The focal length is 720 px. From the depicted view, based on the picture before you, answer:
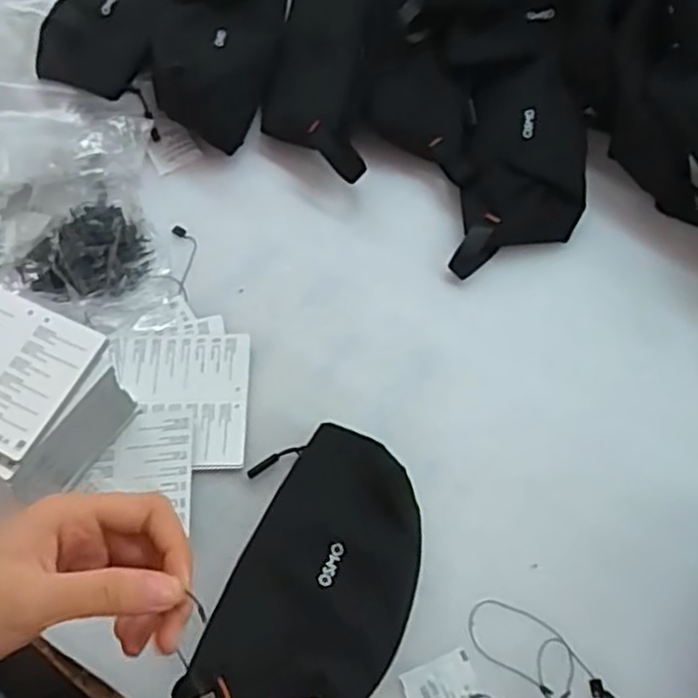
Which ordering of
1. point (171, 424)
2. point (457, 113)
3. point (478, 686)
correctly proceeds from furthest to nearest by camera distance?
point (457, 113)
point (171, 424)
point (478, 686)

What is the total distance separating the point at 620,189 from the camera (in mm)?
588

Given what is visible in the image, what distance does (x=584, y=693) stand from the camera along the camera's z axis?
0.42 meters

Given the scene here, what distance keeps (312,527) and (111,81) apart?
39.9 cm

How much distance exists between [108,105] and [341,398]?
0.30 m

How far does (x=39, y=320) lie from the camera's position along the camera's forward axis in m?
0.45

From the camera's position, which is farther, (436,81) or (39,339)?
(436,81)

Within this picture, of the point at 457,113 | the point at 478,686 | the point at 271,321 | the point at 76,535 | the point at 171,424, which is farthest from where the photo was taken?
the point at 457,113

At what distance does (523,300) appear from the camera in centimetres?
55.2

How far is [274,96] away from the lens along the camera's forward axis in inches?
23.93

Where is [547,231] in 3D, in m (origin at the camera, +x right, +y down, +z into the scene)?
(0.155, -0.091, 0.571)

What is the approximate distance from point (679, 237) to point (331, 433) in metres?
0.32

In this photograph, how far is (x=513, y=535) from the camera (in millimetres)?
466

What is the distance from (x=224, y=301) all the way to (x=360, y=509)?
0.665 ft

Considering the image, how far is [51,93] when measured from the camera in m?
0.57

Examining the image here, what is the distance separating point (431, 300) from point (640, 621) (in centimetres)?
26.0

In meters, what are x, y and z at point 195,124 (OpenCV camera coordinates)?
(-0.126, -0.184, 0.598)

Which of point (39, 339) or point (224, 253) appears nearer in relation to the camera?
point (39, 339)

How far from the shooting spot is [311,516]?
42.2 cm

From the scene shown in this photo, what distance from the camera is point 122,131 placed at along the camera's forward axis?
0.53 metres

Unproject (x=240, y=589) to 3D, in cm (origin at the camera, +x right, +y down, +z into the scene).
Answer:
(-6.0, 13.2, 39.0)

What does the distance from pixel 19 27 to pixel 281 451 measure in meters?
0.45

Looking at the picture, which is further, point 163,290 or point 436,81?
point 436,81
